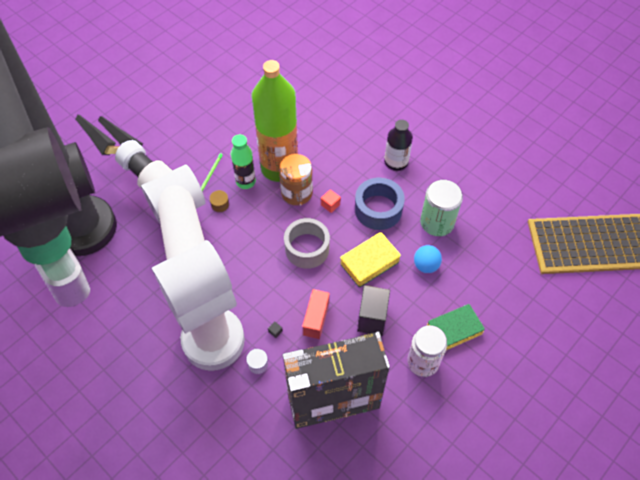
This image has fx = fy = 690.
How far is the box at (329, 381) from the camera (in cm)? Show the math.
Real span ≈ 16.5 cm
Endpoints: (287, 391), (389, 368)
Apparent span = √((389 - 287)² + (391 - 368)²) = 105 px
Depth = focal length × real span / apparent span = 690 × 16.5 / 105 = 108.4 cm
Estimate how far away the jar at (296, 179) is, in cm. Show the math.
Real span ≈ 11.3 cm
Endpoints: (296, 154), (296, 205)
Apparent span = 205 - 154 = 51 px
Depth = focal length × real span / apparent span = 690 × 11.3 / 51 = 152.9 cm
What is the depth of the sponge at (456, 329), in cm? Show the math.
Real span ≈ 6.3 cm
Endpoints: (449, 312), (462, 342)
Apparent span = √((462 - 449)² + (342 - 312)²) = 33 px
Depth = focal length × real span / apparent span = 690 × 6.3 / 33 = 131.7 cm
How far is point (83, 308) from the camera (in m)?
1.380
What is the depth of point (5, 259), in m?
1.439
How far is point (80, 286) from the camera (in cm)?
89.6
